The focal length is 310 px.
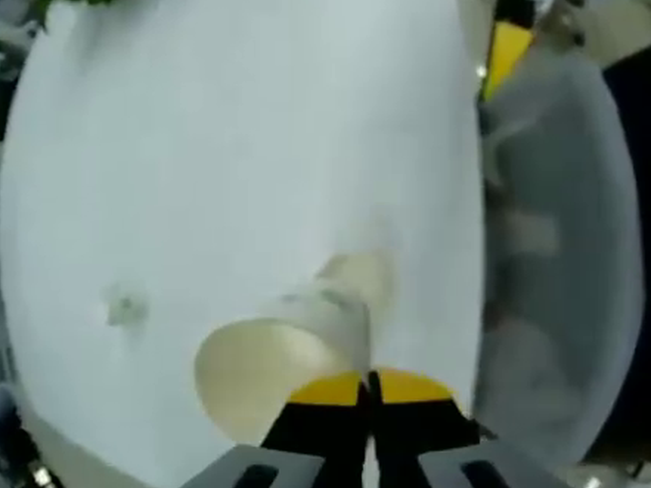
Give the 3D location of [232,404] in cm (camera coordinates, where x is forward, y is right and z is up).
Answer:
(9.9, -3.4, -5.7)

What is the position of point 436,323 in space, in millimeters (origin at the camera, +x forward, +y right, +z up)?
(348, 129, -95)

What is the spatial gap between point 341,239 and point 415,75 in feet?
0.728

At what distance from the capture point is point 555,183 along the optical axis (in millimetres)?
271

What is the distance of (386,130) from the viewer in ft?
1.135

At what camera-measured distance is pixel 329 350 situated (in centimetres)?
8.8

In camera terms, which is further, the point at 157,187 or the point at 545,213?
the point at 157,187

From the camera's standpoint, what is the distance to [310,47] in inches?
14.01

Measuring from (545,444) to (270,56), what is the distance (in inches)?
23.24

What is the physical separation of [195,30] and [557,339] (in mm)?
657

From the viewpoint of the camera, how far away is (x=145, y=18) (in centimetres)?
40.4

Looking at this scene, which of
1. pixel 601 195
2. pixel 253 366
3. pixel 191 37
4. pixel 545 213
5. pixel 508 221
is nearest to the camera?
pixel 253 366

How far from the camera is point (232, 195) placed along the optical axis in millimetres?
382

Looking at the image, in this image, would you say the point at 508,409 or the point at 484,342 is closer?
the point at 508,409

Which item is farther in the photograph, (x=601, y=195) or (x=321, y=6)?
(x=321, y=6)

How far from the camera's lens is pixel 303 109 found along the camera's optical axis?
0.361 m

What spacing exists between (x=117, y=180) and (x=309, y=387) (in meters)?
0.487

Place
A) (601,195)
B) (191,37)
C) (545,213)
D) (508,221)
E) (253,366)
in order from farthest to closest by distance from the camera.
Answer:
(191,37), (508,221), (545,213), (601,195), (253,366)

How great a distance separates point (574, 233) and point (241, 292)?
0.397 m

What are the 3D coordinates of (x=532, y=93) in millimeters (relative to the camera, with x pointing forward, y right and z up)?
(261, 222, 166)

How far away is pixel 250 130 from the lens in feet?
1.227

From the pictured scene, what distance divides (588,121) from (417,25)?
25.1 centimetres

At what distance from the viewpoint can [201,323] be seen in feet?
1.310
